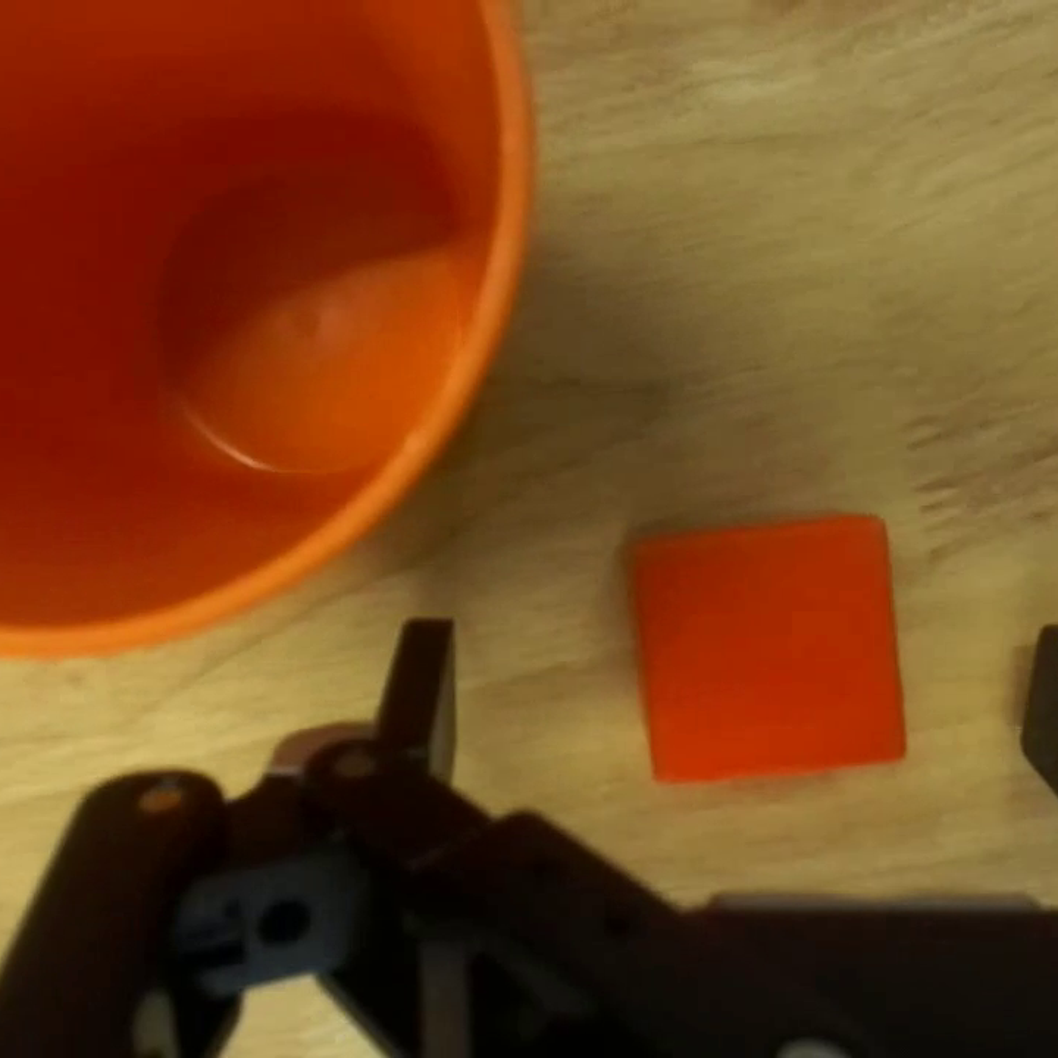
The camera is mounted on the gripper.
Looking at the picture, what's the actual width of the red cubic block? A rough figure will do.

34mm

